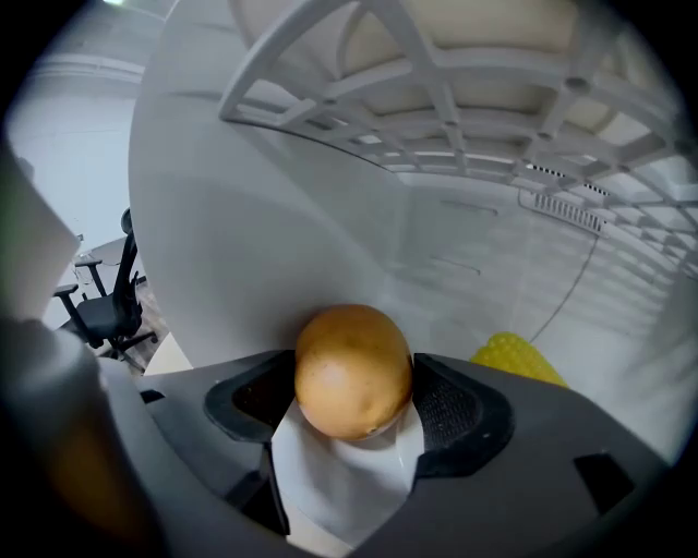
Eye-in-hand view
(1) distance from camera to the spot at pixel (413, 229), in cm?
Solution: 16.7 centimeters.
(2) distance from camera to the round orange-brown fruit located at (353, 370), in cm?
Solution: 6.4 centimeters.
(3) distance from camera to the spot at pixel (443, 232), in cm?
Solution: 14.9 centimeters.
(4) distance from camera to the spot at pixel (304, 268), in cm?
Solution: 10.1 centimeters.
(5) distance from camera to the spot at pixel (422, 269), in cm?
Solution: 17.1 centimeters.
